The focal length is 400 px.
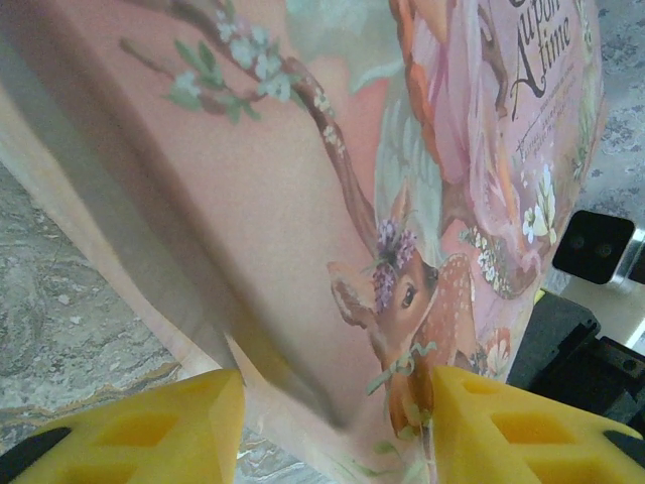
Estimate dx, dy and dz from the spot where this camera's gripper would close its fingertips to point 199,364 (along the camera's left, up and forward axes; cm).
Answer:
(4.5, -0.9, 4.7)

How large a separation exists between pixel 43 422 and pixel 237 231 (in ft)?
0.313

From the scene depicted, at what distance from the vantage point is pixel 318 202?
0.215ft

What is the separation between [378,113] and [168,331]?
9.9 centimetres

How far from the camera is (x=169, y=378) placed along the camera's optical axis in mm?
133

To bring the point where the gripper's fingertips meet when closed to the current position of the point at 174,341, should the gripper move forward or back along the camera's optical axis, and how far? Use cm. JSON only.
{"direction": "forward", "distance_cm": 4.0}

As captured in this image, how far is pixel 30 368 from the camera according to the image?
104mm

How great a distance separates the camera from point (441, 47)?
0.087 meters

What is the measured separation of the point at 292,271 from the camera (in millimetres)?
64

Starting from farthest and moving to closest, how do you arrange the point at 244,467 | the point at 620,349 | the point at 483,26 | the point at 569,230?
1. the point at 569,230
2. the point at 620,349
3. the point at 244,467
4. the point at 483,26

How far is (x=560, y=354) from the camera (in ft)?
0.620

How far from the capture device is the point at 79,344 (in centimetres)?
11.2

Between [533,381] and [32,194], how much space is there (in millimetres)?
212

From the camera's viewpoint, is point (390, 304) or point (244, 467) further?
point (244, 467)

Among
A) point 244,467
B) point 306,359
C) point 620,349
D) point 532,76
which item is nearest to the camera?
point 306,359

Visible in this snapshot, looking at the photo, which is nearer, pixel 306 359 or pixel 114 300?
pixel 306 359

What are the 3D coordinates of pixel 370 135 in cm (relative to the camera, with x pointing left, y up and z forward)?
(-0.9, 2.0, 7.3)

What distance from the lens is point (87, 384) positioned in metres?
0.114

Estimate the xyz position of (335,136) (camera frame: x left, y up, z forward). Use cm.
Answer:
(-0.2, 1.8, 6.7)

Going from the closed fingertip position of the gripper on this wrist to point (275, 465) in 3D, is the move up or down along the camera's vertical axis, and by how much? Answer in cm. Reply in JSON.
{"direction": "down", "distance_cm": 6.1}

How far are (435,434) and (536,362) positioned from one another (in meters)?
0.130

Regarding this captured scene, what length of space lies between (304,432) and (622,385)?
17.0 centimetres

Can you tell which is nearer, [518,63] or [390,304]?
[390,304]

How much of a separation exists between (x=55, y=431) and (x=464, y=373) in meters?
0.077

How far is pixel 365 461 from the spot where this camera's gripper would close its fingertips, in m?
0.018

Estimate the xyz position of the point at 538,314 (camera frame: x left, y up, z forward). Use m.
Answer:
(-0.105, -0.035, 0.188)

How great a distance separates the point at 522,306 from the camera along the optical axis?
0.135 meters
